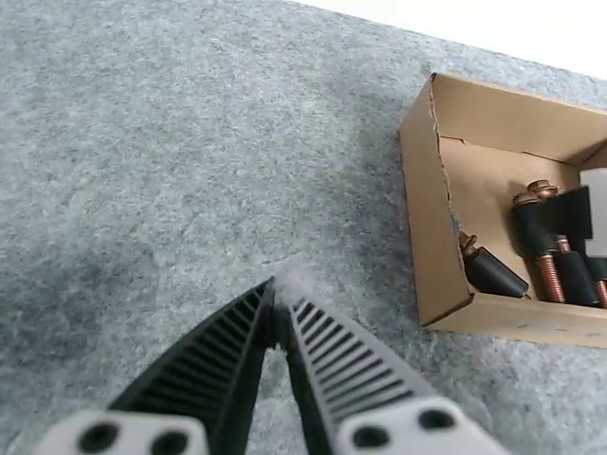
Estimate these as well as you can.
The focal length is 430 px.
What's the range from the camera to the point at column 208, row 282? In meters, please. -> 0.224 meters
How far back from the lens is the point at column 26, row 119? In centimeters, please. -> 24.5 centimeters
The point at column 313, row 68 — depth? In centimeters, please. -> 32.6 centimeters
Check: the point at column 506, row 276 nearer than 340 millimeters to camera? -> Yes
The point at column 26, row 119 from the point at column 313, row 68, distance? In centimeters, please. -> 19.4 centimeters
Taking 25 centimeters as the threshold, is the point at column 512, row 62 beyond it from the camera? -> Yes
